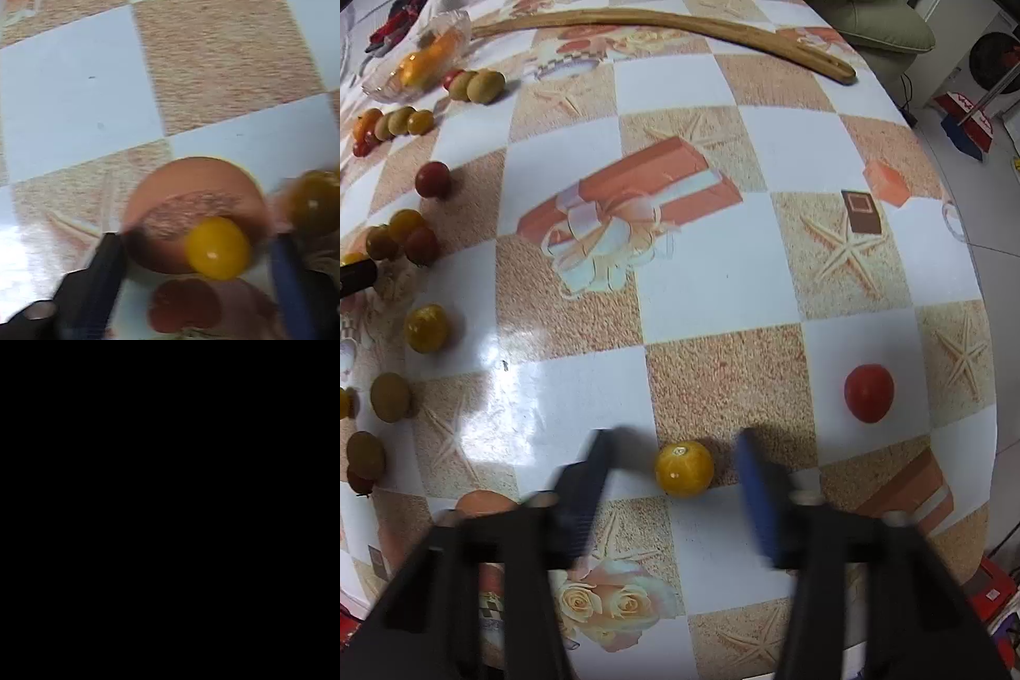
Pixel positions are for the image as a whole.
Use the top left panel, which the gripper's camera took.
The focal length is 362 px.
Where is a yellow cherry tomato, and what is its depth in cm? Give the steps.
Location: (217, 248)
Edges: (198, 222), (236, 277)
Span in pixels = √((236 - 198)² + (277 - 222)²) = 67 px
Physical span ≈ 2.2 cm
Distance from the camera = focal length × physical span / span in pixels = 362 × 2.2 / 67 = 11.9 cm
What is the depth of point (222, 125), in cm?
13.5
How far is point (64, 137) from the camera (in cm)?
13.5
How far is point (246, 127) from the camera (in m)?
0.135
